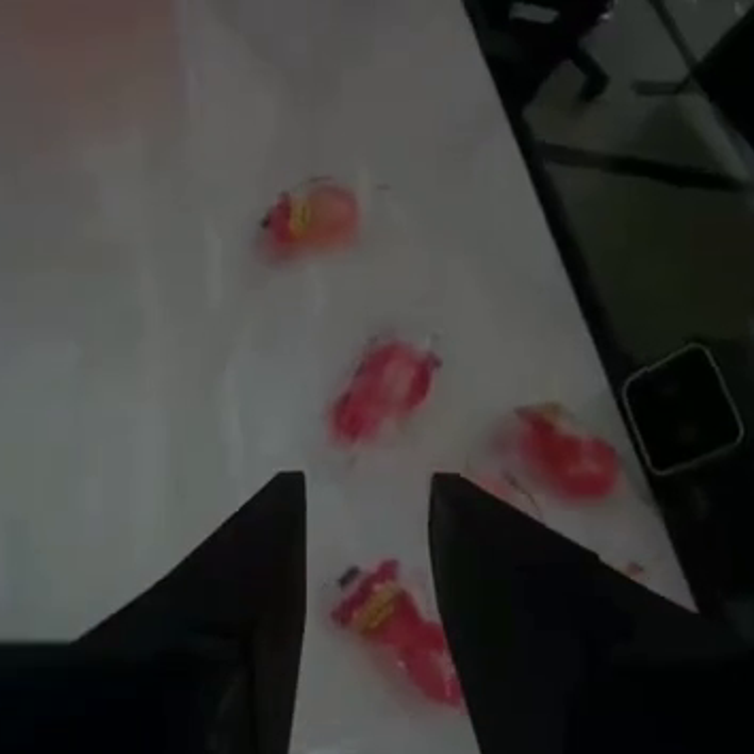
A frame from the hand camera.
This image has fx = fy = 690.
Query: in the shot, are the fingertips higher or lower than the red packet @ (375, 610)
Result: The fingertips are higher in the shot.
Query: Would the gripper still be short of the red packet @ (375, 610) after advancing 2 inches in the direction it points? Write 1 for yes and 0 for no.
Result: 1
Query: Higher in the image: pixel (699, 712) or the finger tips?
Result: The finger tips are higher in the image.
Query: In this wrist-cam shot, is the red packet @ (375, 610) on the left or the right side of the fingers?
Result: The red packet @ (375, 610)? right.
